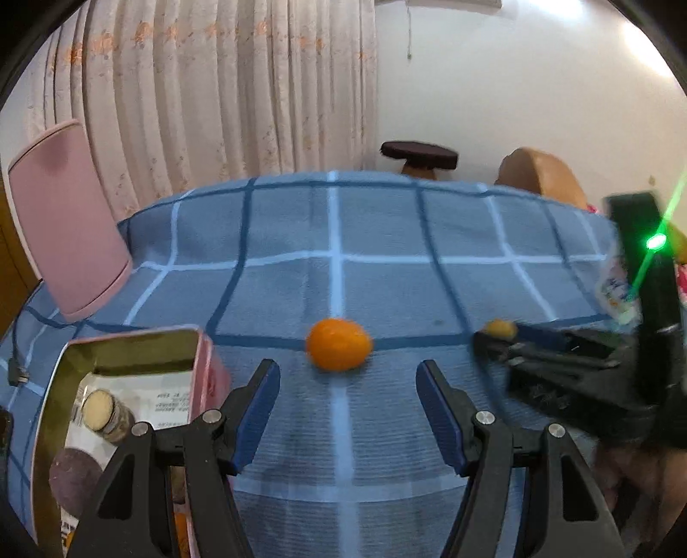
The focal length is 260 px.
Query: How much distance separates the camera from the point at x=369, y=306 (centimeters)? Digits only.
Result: 21.6
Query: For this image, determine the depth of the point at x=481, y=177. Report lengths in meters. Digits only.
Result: 2.023
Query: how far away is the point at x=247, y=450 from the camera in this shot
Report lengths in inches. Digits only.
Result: 2.8
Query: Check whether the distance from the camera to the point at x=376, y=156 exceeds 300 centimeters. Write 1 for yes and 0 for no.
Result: 0
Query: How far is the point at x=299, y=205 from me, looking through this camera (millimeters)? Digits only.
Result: 292
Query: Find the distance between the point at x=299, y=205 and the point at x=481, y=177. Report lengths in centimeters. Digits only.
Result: 237.4
